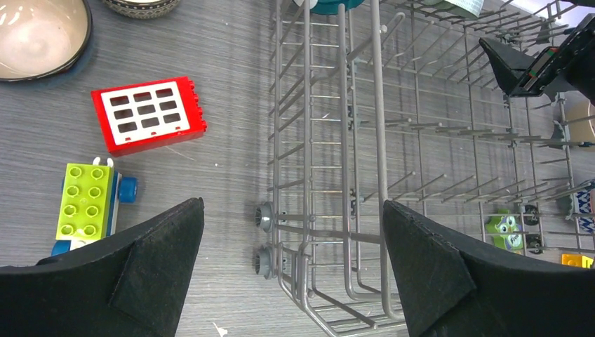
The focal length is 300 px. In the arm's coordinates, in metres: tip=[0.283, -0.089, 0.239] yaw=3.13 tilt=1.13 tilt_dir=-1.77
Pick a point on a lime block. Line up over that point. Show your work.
Lime block: pixel (90, 203)
Where the gripper would land: (224, 224)
Error right in the image ≈ -0.123 m
Error up in the image ≈ 0.014 m
Image right, in the arm's axes = (cos(yaw), sin(yaw)) = (cos(3.13), sin(3.13)) = (-1.000, 0.012)
Image up, in the arm's axes = (-sin(yaw), cos(yaw)) = (-0.012, -1.000)
Move = error right × image right + error up × image up = -0.123 × (-1.000, 0.012) + 0.014 × (-0.012, -1.000) = (0.123, -0.015) m
Target = tip + move = (0.283, -0.089) + (0.123, -0.015) = (0.406, -0.104) m
Length of the move = √(0.123² + (-0.015)²) = 0.124 m
Lined up before the move (within 0.02 m)? 0.124 ≥ 0.02, so no
